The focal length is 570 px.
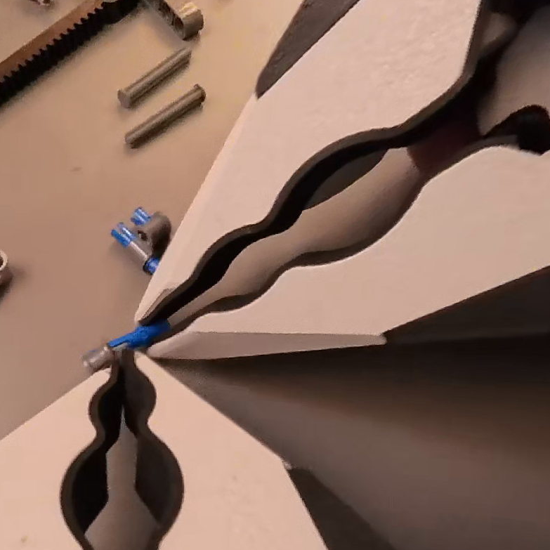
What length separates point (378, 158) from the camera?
17.8 cm

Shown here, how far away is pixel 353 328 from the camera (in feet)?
0.440

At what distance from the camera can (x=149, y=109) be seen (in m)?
0.210

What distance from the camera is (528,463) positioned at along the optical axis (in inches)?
6.82

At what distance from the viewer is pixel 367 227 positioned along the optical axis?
0.663ft
